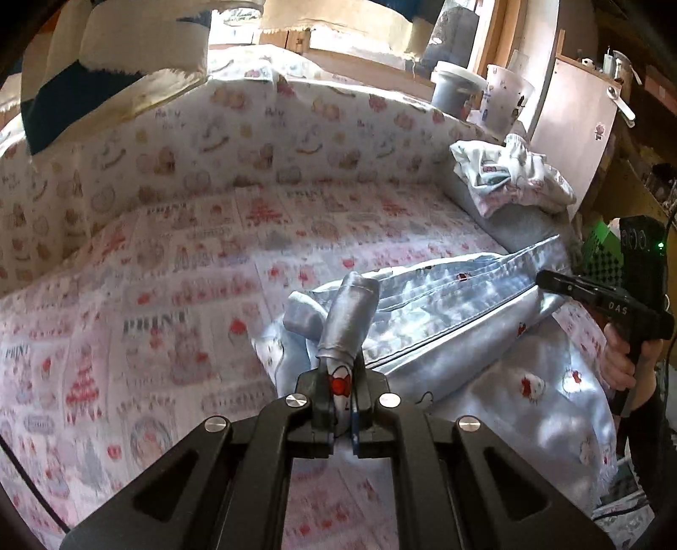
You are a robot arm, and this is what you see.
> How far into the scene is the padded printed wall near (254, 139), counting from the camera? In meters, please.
Somewhere near 0.267 meters.
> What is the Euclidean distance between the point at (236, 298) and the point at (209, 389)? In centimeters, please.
About 7.3 centimeters.
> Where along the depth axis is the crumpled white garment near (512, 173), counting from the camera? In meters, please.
0.279 meters from the camera.
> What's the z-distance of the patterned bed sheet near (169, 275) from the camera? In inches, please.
It's 7.1 inches away.
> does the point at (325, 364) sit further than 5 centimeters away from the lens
Yes.
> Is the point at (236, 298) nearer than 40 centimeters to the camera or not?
Yes.
